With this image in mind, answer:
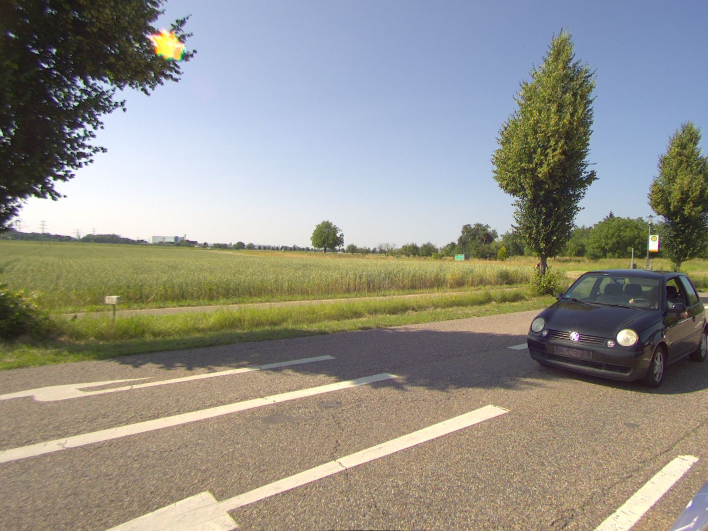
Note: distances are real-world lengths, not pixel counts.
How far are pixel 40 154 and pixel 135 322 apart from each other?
135 inches

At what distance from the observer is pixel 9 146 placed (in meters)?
7.59

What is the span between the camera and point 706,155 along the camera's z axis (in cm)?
3008

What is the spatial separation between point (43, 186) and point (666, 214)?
1441 inches

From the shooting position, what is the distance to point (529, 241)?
19.6 m

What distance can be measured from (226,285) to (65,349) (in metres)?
9.04

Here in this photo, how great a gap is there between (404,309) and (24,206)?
9955mm

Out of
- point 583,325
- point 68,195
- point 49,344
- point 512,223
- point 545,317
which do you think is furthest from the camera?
point 512,223

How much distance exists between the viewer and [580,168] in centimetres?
1788

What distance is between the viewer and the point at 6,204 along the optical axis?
309 inches

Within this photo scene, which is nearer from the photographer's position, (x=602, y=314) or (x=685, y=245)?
(x=602, y=314)

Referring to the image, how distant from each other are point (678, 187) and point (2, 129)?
36.4m

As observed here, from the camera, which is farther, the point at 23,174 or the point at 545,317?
the point at 23,174

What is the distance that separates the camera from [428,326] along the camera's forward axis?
10.1m

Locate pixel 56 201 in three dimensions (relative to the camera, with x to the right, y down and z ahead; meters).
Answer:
(-5.69, -1.18, 8.66)

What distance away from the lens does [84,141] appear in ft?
29.5

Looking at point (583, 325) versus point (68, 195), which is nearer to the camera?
point (583, 325)

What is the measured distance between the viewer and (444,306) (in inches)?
600

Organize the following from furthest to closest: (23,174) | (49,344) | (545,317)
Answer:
(49,344)
(23,174)
(545,317)

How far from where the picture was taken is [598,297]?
293 inches

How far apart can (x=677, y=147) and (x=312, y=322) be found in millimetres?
32573

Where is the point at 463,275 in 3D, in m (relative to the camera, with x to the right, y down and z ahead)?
(6.14, 0.55, 24.21)

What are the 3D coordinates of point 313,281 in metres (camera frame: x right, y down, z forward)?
(-1.66, 0.66, 18.60)
